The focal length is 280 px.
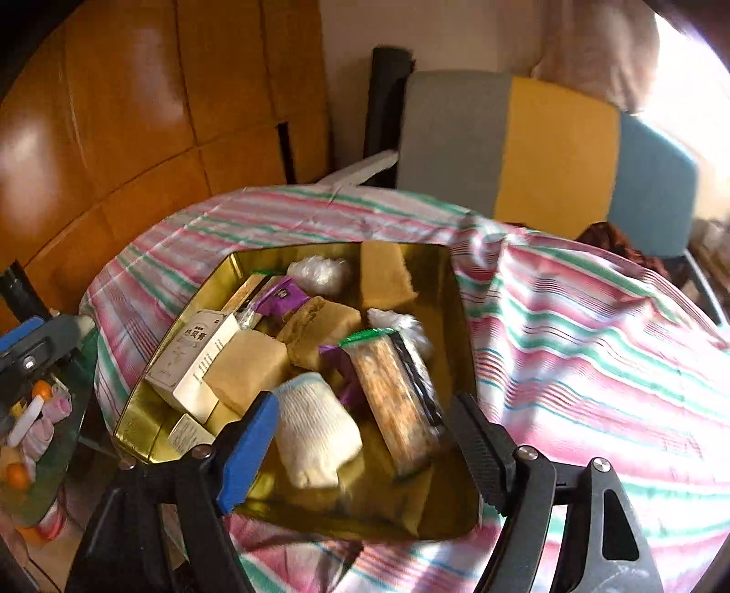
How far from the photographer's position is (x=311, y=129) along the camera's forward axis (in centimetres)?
106.8

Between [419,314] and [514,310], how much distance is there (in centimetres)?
11.2

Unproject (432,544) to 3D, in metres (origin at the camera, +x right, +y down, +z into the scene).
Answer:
(0.046, 0.150, 0.138)

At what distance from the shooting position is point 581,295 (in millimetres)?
295

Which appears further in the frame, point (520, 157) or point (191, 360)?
point (520, 157)

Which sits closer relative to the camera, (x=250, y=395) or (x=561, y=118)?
(x=250, y=395)

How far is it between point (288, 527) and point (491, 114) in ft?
3.372

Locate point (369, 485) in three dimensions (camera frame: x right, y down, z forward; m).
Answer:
(0.005, 0.119, 0.176)

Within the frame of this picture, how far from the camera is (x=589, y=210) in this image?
60.5 centimetres

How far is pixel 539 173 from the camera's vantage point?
2.128 ft

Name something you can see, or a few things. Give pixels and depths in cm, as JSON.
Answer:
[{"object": "gold tin", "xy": [450, 292], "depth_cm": 26.7}, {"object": "long cracker packet", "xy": [397, 402], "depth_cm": 18.0}, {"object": "striped cloth", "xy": [593, 347], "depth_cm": 22.5}, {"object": "white tea box", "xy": [192, 361], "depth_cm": 19.6}]

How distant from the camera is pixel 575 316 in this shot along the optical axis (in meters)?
0.269

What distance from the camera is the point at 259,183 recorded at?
974mm

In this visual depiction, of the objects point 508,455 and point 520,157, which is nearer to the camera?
point 508,455

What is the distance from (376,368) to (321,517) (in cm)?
11.6

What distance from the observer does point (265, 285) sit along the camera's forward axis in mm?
311

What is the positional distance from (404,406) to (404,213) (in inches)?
14.47

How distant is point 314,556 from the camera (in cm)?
13.5
